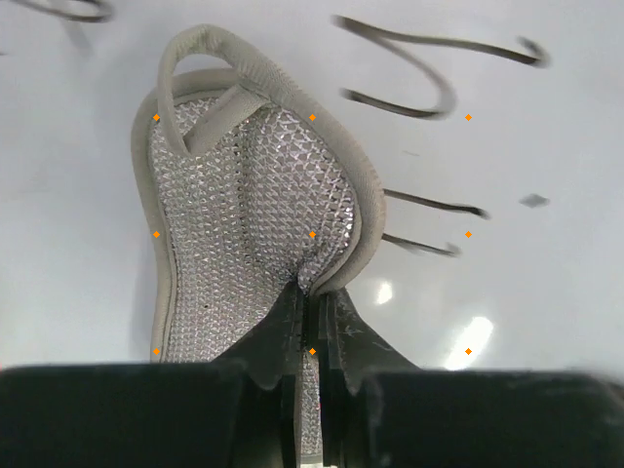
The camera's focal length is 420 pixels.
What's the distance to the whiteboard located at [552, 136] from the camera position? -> 0.132 metres
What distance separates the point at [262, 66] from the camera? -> 0.128 metres
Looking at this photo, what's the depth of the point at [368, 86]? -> 0.135 metres
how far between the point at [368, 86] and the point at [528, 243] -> 0.079 metres
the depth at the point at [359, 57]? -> 0.132 metres
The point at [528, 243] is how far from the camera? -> 0.146 metres
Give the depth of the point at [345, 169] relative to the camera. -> 0.128 metres
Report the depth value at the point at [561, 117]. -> 0.130 metres
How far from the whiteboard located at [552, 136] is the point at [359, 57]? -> 0.067 metres
